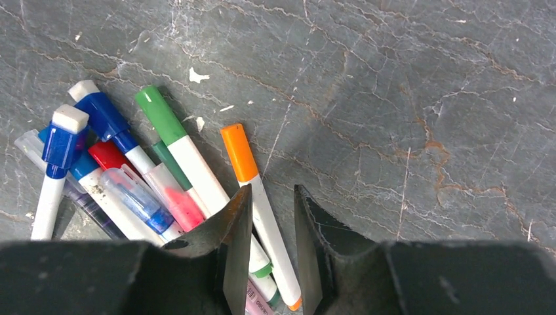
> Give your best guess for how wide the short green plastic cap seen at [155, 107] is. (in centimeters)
1.2 centimeters
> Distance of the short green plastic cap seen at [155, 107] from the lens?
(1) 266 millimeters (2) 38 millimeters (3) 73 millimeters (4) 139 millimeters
(4)
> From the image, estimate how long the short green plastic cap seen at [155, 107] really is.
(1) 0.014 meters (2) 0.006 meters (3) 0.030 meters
(3)
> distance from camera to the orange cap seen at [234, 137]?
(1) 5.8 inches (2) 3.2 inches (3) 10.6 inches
(1)
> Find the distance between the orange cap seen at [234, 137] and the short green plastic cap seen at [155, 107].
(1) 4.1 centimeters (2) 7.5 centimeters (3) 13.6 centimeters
(1)
